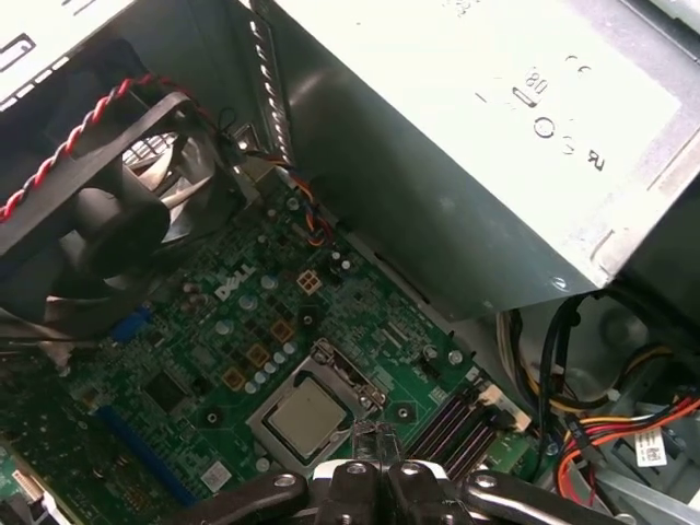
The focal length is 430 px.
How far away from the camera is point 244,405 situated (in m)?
0.242

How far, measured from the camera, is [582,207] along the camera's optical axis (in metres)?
0.121

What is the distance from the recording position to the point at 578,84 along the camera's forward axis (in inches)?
5.02

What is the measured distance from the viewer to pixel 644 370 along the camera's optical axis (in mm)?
258

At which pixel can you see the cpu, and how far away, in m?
(306, 420), 0.236 m

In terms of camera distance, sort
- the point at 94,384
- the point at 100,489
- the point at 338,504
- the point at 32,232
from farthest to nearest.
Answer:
the point at 94,384 > the point at 100,489 > the point at 32,232 > the point at 338,504

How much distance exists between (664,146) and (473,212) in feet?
0.188

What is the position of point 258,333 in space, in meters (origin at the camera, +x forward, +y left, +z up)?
(0.249, 0.053, -0.038)

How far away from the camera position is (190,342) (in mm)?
247

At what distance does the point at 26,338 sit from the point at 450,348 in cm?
20.2

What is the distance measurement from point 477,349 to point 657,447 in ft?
0.325

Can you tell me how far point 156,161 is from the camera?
161mm

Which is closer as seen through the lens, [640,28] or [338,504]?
[338,504]

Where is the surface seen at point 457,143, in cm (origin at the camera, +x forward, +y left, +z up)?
(12.3, -3.1, 3.5)

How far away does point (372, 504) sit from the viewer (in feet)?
0.309

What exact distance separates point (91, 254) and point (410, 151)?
0.363ft

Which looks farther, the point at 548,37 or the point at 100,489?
the point at 100,489

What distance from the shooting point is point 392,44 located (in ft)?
0.418
